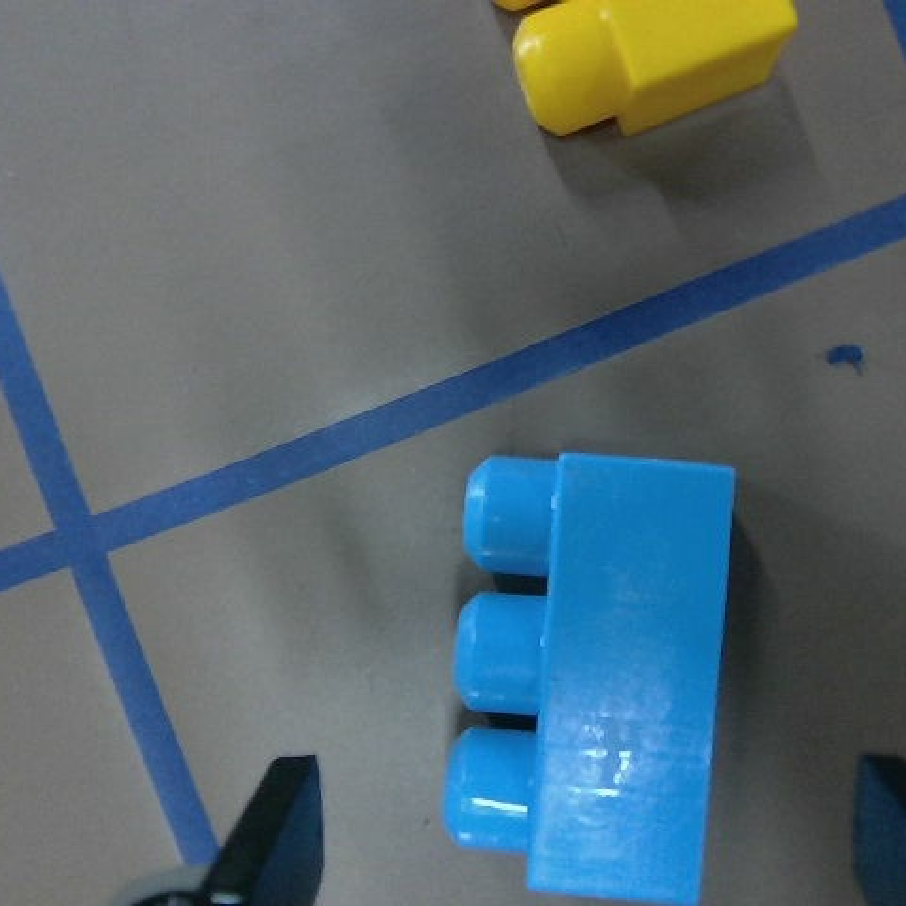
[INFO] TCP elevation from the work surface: 5.8 centimeters
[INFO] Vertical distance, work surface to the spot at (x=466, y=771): 2.4 centimeters
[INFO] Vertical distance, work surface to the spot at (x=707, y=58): 2.9 centimeters
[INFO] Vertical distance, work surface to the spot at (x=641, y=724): 3.4 centimeters
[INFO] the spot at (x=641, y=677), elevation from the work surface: 3.4 centimeters
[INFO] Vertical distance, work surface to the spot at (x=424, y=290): 0.0 centimeters
